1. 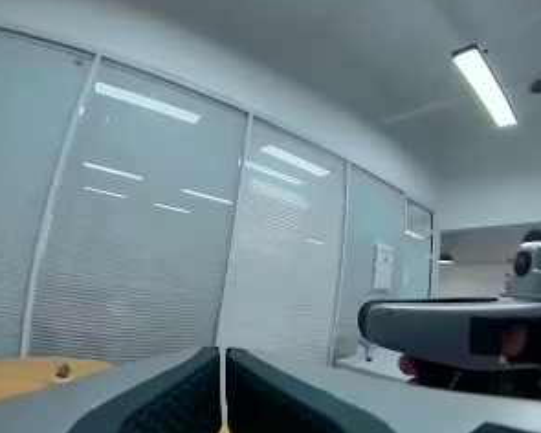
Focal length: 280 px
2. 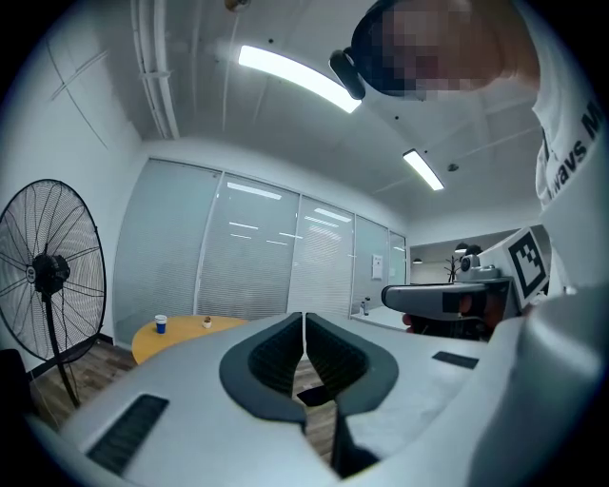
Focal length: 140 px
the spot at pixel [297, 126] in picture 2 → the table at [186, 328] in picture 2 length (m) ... 3.03
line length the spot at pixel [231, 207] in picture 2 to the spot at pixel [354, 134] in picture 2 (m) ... 2.39
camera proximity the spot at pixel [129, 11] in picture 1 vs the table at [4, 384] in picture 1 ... table at [4, 384] in picture 1
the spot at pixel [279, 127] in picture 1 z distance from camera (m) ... 2.15
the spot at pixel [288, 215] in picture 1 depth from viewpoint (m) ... 2.11
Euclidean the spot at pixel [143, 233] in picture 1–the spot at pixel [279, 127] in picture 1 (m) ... 1.33
